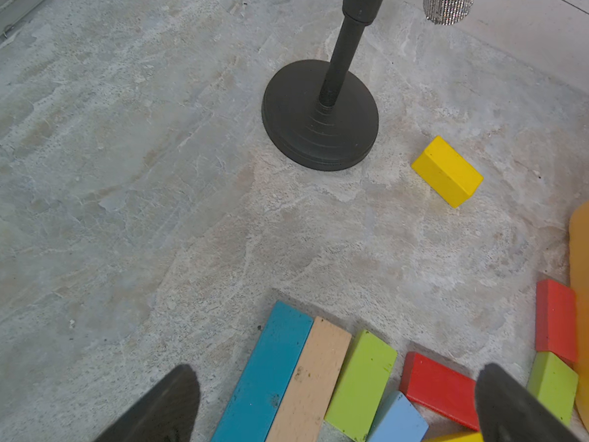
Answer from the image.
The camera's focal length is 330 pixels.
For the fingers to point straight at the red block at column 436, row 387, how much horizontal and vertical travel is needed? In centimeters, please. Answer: Right 6.8 cm, down 13.4 cm.
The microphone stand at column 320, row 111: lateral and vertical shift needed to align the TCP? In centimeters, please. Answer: Left 1.6 cm, up 1.0 cm.
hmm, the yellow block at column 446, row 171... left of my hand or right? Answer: Right.
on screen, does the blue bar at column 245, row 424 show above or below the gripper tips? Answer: Below.
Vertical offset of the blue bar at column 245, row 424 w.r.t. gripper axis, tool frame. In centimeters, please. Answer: Down 11.5 cm.
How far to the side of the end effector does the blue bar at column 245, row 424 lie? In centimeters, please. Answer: Left 5.5 cm.
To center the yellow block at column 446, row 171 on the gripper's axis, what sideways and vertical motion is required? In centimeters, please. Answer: Right 9.6 cm, down 3.5 cm.
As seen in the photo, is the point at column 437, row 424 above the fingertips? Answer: No.
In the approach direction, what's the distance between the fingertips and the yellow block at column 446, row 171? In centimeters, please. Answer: 20.7 cm.
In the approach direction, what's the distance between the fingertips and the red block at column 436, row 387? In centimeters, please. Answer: 8.4 cm.
